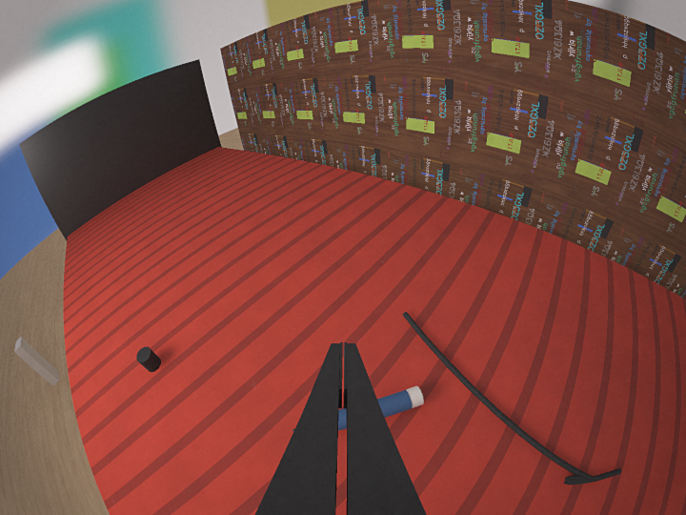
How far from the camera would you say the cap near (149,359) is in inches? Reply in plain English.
Around 10.1 inches.
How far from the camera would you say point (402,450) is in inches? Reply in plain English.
Around 7.6 inches.
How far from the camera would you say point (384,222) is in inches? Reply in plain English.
Around 17.4 inches.
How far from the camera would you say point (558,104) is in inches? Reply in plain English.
Around 13.1 inches.
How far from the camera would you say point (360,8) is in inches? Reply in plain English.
Around 17.6 inches.
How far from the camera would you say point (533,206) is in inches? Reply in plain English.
Around 18.8 inches.
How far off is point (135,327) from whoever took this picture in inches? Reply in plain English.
Roughly 12.6 inches from the viewpoint.
